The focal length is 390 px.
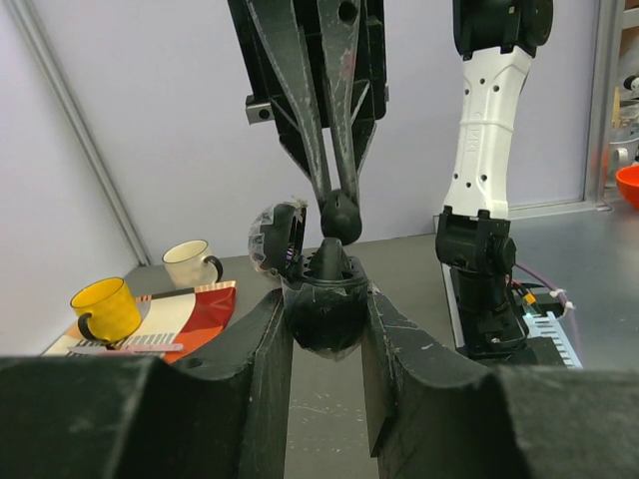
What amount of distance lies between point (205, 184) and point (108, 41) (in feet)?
1.09

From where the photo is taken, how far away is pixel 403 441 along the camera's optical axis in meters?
0.06

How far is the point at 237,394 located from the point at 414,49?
2.454 ft

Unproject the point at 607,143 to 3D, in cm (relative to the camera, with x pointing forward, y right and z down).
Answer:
(68.9, 50.6, -17.4)

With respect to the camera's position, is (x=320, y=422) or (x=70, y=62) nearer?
(x=320, y=422)

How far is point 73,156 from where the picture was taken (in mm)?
845

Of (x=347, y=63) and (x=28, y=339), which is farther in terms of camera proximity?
(x=28, y=339)

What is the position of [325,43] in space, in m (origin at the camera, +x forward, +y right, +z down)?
(0.156, 0.001, -0.079)

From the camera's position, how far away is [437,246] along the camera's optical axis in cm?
49.3

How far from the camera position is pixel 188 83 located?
77.6 centimetres

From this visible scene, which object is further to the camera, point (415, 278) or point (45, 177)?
point (45, 177)

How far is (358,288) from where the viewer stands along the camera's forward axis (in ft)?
0.37

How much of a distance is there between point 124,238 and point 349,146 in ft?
3.13

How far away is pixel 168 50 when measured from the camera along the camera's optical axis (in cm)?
75.3

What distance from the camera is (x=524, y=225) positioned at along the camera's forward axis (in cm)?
73.0

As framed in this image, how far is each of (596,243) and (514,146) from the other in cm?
23.2

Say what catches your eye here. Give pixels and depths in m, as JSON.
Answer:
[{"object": "black charging case", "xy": [324, 311], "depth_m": 0.105}, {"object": "black earbud", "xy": [340, 216], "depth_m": 0.149}]

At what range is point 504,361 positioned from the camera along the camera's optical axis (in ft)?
1.48
